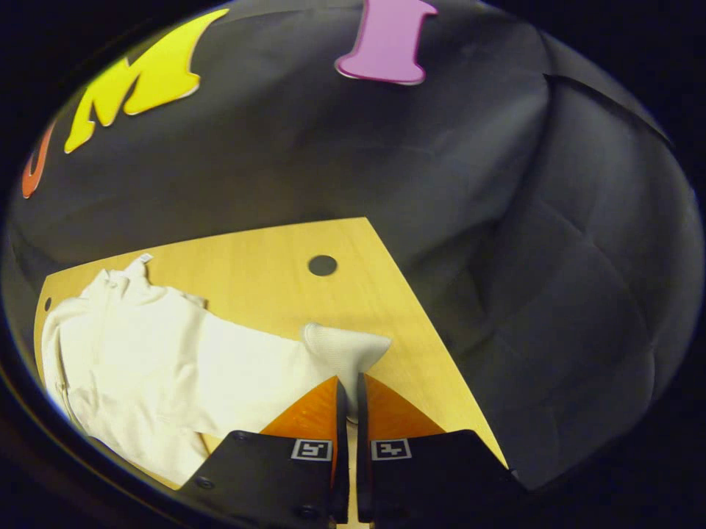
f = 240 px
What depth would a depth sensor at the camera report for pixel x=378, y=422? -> 85 mm.
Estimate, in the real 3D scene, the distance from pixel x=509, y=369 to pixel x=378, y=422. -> 590 mm.
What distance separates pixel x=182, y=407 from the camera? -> 193 mm.
